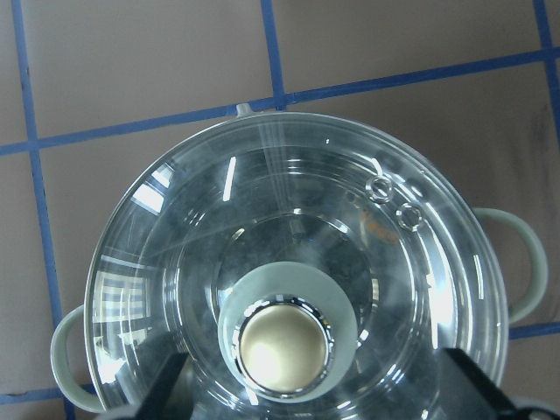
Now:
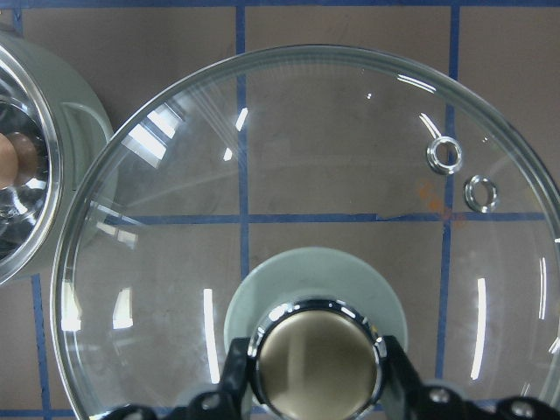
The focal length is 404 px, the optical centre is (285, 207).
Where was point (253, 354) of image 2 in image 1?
moved
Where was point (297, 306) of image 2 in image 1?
moved
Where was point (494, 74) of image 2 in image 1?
out of view
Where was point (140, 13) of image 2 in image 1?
[430, 87]
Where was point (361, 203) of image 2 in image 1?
out of view
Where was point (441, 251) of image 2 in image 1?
out of view
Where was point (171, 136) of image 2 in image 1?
out of view
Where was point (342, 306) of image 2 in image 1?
moved
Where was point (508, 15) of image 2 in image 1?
out of view
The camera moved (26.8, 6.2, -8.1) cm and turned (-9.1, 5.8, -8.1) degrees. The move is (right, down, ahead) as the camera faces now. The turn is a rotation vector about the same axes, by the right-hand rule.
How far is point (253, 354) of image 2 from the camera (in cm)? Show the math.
Same point in image 1: it moved, so can't triangulate
Depth ≈ 13.7 cm
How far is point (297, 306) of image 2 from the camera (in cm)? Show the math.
Same point in image 1: it moved, so can't triangulate
Depth ≈ 13.3 cm
